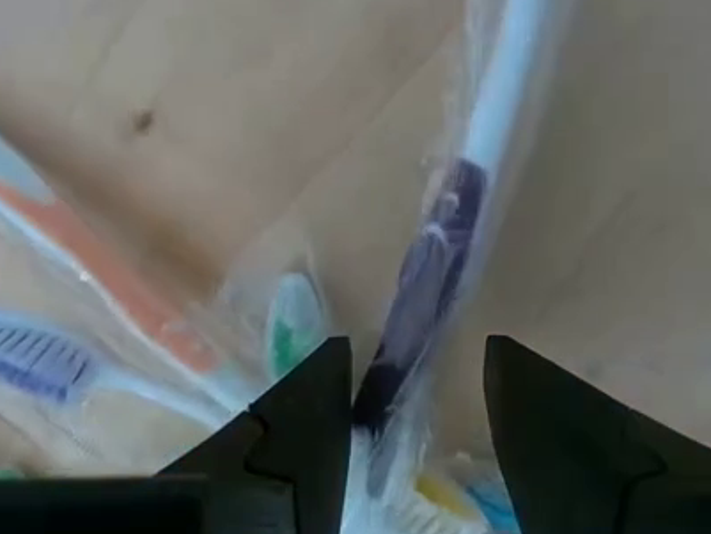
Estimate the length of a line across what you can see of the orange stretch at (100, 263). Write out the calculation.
Real span: about 5.6 cm
Opposite edges: (21, 192), (214, 367)
Span in pixels = sqrt((214 - 21)^2 + (367 - 192)^2) = 261 px
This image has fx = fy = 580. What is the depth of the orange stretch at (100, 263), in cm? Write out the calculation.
Distance from the camera = focal length * real span / span in pixels = 580 * 5.6 / 261 = 12.4 cm
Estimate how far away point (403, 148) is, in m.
0.103
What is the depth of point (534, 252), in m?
0.106
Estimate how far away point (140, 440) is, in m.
0.152
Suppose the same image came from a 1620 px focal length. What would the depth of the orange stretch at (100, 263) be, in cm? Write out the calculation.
Distance from the camera = focal length * real span / span in pixels = 1620 * 5.6 / 261 = 34.8 cm
